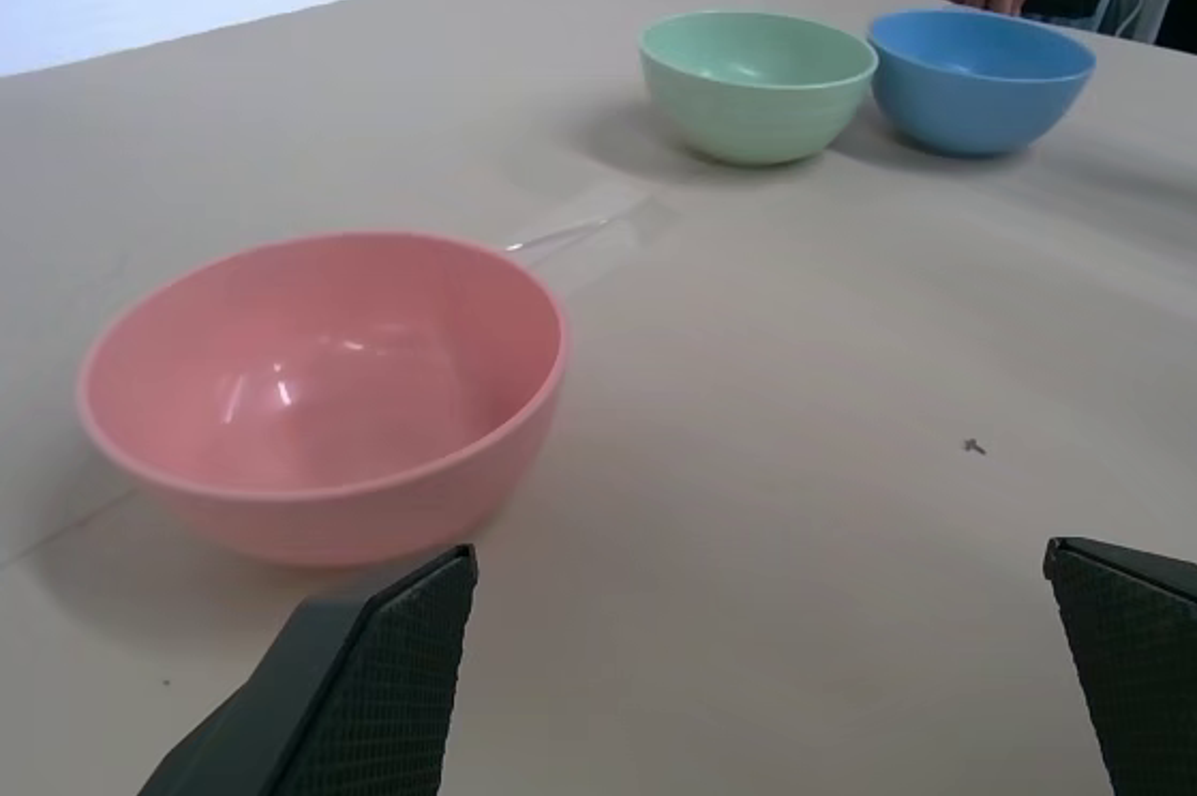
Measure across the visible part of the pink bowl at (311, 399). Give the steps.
True size ≈ 12.5 cm
Edge pixels: (78, 399), (555, 399)
Apparent size = 555 − 78 = 477 px
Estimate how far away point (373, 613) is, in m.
0.076
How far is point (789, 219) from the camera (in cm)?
42.7
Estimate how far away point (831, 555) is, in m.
0.265
